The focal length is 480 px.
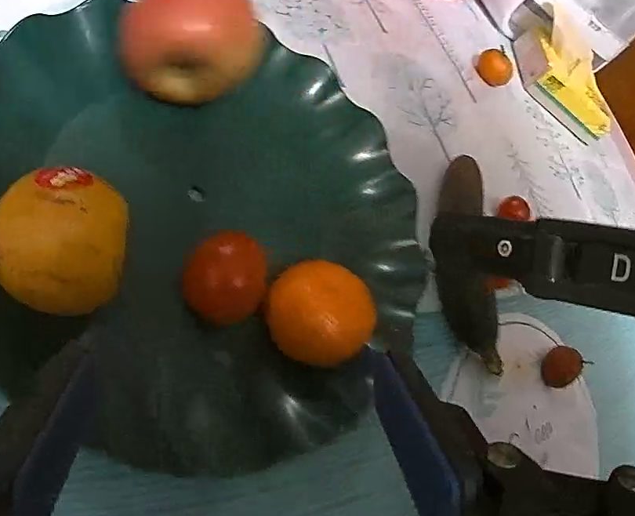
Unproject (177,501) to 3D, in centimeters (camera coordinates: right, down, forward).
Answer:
(-5.1, 9.7, 16.8)

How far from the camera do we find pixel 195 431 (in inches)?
6.46

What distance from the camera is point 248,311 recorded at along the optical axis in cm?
19.0

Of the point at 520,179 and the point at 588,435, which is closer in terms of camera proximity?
the point at 588,435

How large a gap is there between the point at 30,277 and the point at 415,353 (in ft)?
0.655

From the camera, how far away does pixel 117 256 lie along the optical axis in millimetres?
146

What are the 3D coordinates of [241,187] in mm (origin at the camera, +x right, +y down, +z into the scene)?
(-37, -35, 234)

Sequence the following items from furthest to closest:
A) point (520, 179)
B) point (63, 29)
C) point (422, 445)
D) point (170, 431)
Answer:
1. point (520, 179)
2. point (63, 29)
3. point (170, 431)
4. point (422, 445)

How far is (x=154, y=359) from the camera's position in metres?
0.179

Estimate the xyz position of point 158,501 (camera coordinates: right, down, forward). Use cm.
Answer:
(-5.8, 9.6, 16.4)

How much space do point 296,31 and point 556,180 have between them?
309 millimetres

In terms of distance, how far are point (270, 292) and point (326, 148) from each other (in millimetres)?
108

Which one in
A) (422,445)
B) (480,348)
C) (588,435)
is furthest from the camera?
(588,435)

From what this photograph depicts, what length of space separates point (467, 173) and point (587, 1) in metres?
0.439

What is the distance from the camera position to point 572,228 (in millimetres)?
107

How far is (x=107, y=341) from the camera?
6.72 inches

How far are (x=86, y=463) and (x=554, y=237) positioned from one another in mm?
172

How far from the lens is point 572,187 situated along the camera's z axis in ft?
1.562

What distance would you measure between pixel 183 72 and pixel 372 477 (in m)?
0.217

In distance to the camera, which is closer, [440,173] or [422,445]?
[422,445]

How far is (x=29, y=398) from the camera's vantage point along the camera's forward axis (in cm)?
7.9

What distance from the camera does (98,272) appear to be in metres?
0.139

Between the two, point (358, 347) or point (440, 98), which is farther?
point (440, 98)
